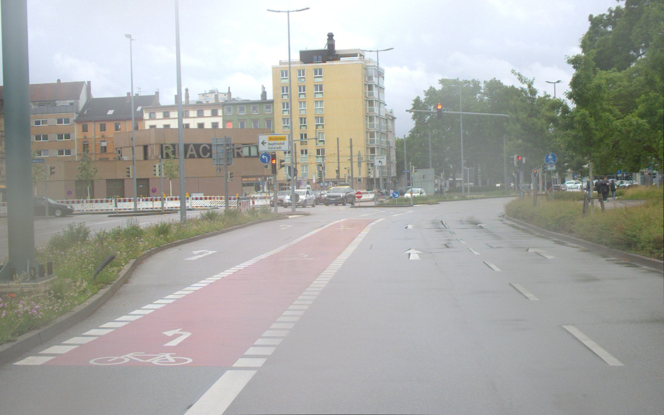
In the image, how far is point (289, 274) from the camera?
70.3ft

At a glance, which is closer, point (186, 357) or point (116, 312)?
point (186, 357)

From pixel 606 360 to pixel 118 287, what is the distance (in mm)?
8993

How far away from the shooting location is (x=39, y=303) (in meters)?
13.9

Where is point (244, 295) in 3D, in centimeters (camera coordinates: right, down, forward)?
(-124, 133, 1729)

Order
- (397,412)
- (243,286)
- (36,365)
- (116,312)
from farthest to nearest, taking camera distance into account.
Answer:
(243,286) > (116,312) > (36,365) > (397,412)

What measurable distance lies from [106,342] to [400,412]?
472 cm

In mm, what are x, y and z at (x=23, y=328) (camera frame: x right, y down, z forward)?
(-2978, 1209, 11511)

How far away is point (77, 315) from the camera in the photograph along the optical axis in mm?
13492

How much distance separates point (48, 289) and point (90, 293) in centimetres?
173

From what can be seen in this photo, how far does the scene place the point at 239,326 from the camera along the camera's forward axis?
523 inches

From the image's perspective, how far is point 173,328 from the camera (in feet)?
42.7

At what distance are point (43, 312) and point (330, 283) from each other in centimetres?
822

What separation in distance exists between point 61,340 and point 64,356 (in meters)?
0.98

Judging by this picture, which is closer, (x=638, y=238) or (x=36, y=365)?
(x=36, y=365)

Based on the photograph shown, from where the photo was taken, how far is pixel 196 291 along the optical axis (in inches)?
706

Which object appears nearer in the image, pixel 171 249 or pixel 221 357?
pixel 221 357

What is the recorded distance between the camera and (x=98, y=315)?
14.4 m

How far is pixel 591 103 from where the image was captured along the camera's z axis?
117 ft

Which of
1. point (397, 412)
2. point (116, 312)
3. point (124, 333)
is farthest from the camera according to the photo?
point (116, 312)

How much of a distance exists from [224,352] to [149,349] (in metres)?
0.77

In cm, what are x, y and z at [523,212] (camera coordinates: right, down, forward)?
(892, 43, 5444)

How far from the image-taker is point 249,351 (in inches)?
442
